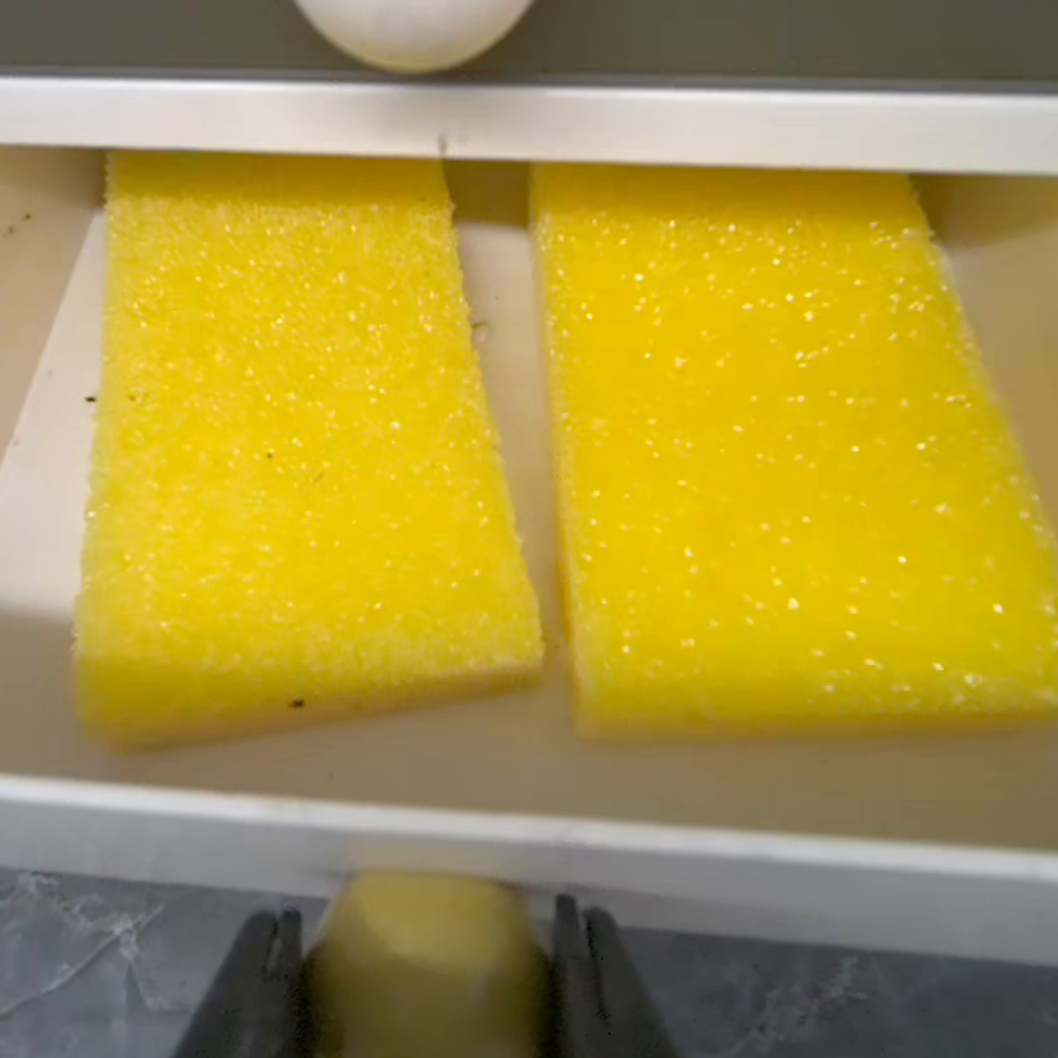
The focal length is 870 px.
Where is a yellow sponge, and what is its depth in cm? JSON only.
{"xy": [308, 451], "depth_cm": 13.7}
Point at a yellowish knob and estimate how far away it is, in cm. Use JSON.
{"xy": [429, 1030], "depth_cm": 8.0}
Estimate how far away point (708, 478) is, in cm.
13.1
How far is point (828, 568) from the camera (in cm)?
12.4
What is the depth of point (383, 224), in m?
0.156
